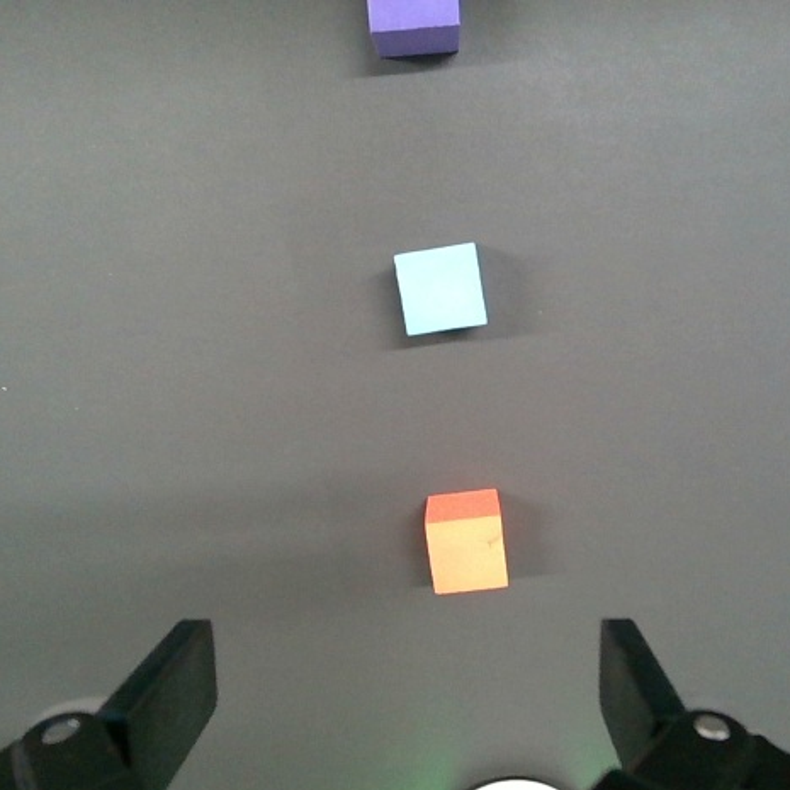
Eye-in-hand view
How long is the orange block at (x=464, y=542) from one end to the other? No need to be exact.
~9 cm.
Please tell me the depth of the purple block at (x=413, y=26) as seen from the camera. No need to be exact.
~43 cm.
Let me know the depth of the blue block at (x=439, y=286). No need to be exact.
~47 cm.
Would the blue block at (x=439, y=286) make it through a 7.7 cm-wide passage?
Yes.
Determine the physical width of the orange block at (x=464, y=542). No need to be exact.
~6 cm.
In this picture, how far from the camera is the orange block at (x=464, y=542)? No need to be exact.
~52 cm.
